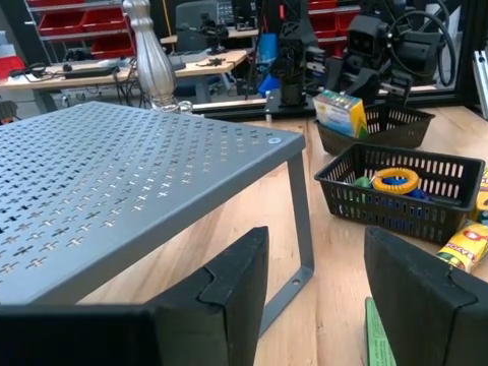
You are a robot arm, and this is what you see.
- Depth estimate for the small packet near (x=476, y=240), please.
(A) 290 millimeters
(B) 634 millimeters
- A
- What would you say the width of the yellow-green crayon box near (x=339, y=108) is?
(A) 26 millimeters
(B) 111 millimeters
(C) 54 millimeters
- C
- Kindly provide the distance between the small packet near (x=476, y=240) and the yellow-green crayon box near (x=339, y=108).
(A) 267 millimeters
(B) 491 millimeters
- A
